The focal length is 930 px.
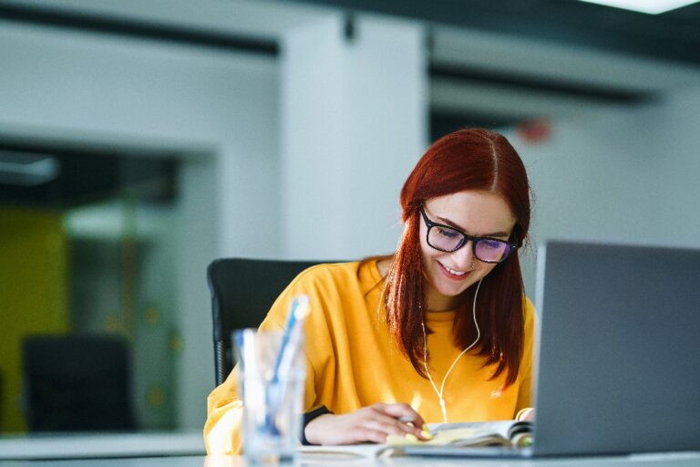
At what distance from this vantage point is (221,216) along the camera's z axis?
18.3 ft

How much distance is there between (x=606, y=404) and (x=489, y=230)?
0.56 metres

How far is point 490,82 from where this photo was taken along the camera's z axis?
625cm

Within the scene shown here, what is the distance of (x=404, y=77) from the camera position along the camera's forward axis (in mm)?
4969

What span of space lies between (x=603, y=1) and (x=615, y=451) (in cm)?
312

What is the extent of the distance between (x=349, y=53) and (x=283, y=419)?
3.88 metres

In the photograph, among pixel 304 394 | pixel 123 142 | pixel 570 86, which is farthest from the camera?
pixel 570 86

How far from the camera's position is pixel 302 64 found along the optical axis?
5070mm

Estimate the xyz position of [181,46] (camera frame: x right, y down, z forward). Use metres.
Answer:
(-0.97, -1.09, 5.40)

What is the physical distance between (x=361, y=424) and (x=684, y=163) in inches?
220

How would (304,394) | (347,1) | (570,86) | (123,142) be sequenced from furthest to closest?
(570,86) → (123,142) → (347,1) → (304,394)

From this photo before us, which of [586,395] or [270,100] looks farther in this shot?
[270,100]

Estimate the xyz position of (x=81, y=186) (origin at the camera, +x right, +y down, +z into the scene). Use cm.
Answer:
(-183, -32, 636)

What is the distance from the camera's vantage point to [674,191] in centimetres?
644

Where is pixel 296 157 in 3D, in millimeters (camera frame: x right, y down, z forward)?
(-291, -415, 5082)

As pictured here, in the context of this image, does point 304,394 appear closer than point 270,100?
Yes

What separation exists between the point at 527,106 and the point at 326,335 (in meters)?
5.46

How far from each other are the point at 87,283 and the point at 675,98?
431 centimetres

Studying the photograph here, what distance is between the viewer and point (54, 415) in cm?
403

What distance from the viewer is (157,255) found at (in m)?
6.34

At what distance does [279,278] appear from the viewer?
1904 millimetres

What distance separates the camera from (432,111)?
22.6 feet

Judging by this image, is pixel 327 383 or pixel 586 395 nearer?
pixel 586 395
